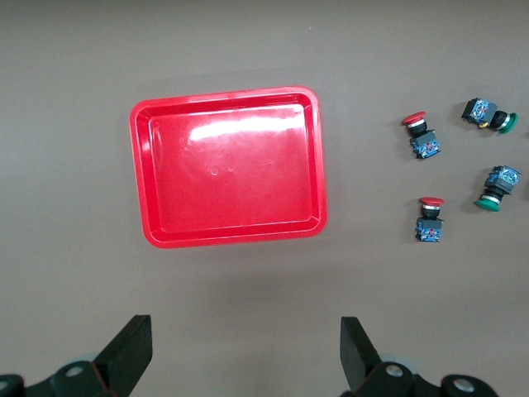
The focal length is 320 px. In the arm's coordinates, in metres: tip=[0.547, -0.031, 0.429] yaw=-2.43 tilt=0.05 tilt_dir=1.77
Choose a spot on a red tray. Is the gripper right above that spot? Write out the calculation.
Red tray: at (228, 163)
Where the gripper would land: (267, 204)
Gap right in the image ≈ -0.071 m
Gap up in the image ≈ 0.077 m
Image right, in the arm's axes = (cos(yaw), sin(yaw)) = (cos(-2.43), sin(-2.43)) = (-0.757, -0.653)
Image up, in the arm's axes = (-sin(yaw), cos(yaw)) = (0.653, -0.757)
Move = gap right × image right + gap up × image up = -0.071 × (-0.757, -0.653) + 0.077 × (0.653, -0.757) = (0.104, -0.012) m
Goal = tip + move = (0.547, -0.031) + (0.104, -0.012) = (0.651, -0.043) m
Distance to move = √(0.104² + (-0.012)²) = 0.105 m
Lined up (within 0.02 m)? 0.105 ≥ 0.02, so no
